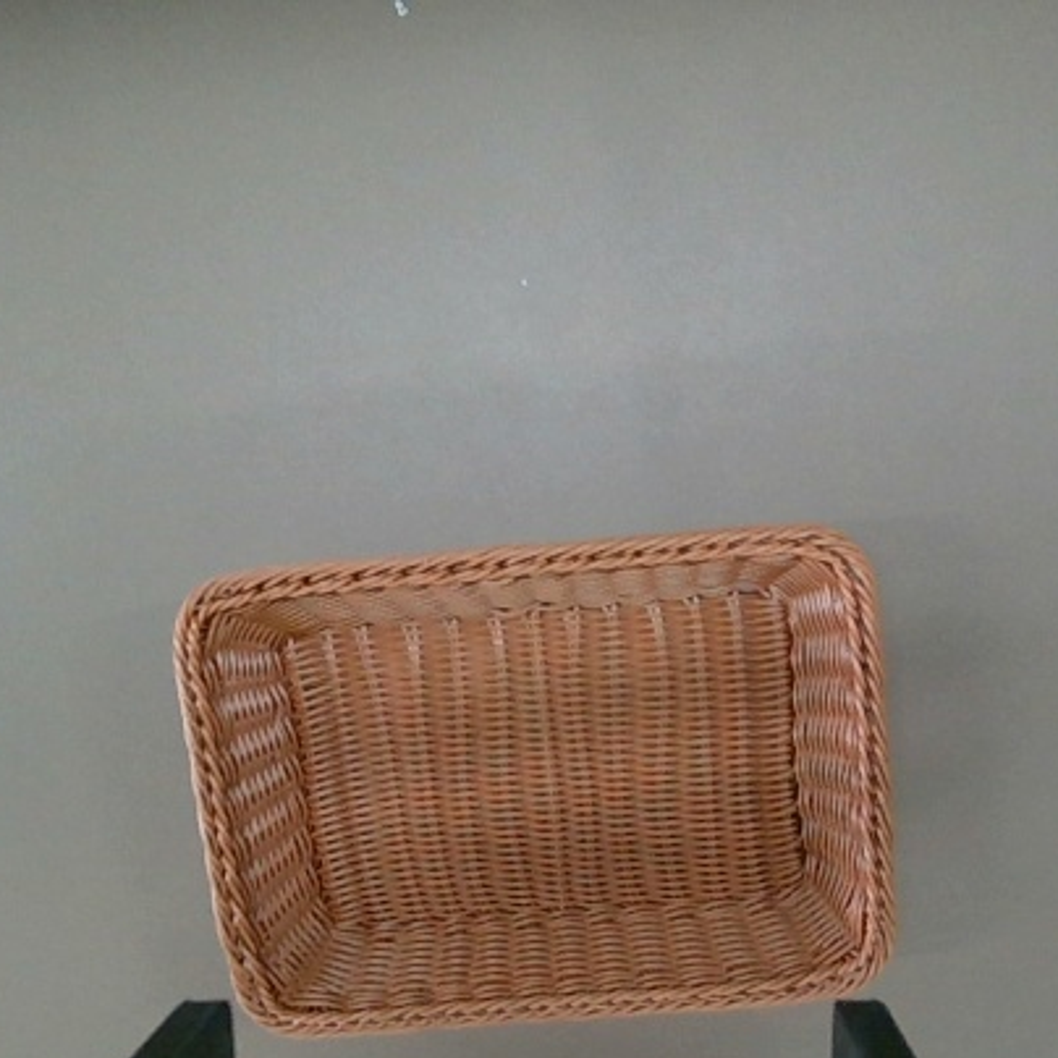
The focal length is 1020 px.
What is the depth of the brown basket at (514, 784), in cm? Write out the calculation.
Physical span ≈ 34.2 cm
Edges: (201, 810), (882, 757)
Span in pixels = sqrt((882 - 201)^2 + (810 - 757)^2) = 683 px
Depth = focal length * physical span / span in pixels = 1020 * 34.2 / 683 = 51.1 cm
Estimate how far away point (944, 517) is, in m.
0.544
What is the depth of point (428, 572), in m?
0.493
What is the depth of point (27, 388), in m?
0.539
